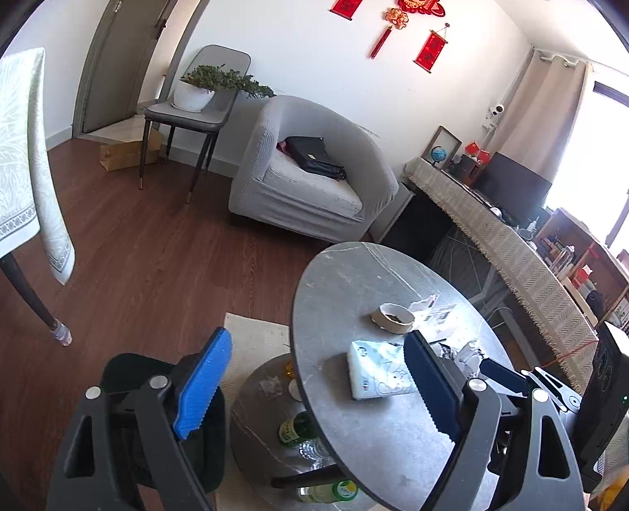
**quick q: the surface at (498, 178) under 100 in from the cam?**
yes

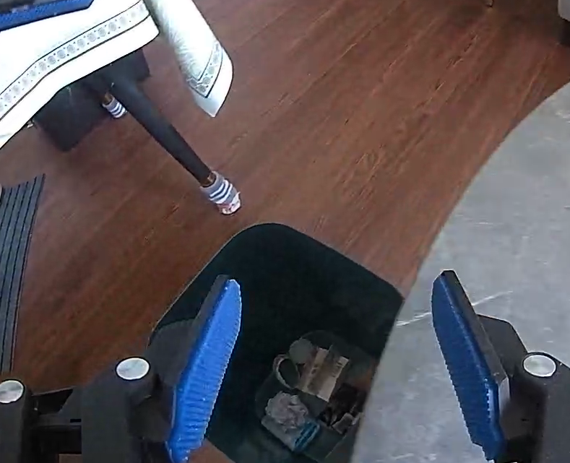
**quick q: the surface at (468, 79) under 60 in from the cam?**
yes

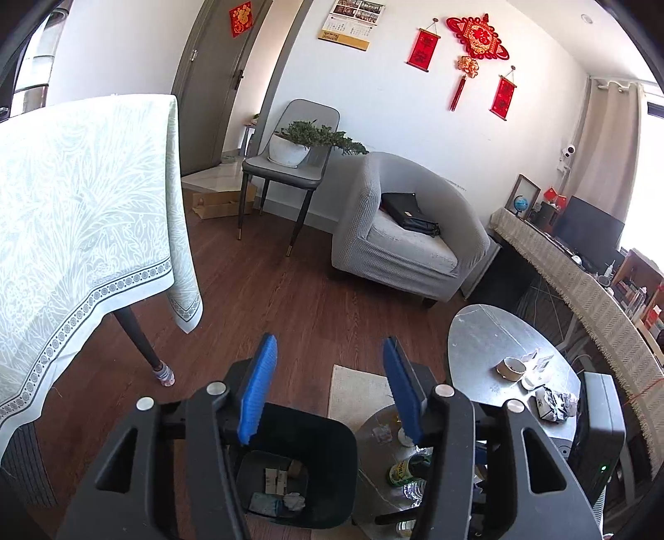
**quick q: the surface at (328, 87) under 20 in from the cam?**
no

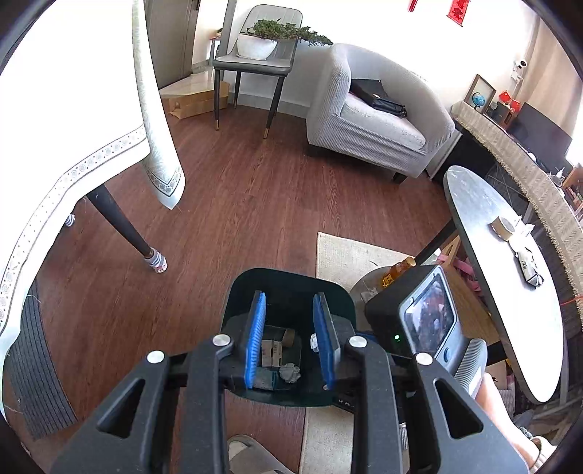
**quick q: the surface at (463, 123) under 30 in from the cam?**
no

